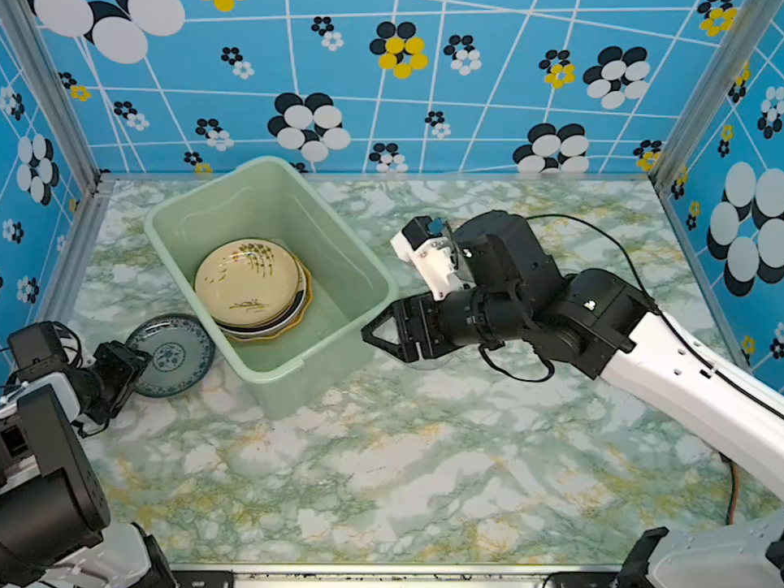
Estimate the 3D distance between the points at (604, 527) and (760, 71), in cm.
76.3
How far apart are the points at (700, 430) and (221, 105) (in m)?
0.926
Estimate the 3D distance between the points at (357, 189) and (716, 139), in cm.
67.3
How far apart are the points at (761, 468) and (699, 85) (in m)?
0.855
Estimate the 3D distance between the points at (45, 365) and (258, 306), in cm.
34.5
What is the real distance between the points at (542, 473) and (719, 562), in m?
0.317
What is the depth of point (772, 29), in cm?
95.3
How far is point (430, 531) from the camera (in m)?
0.812
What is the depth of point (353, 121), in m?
1.180
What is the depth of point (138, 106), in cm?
114.4
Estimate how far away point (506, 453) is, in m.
0.877
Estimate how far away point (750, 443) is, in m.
0.434
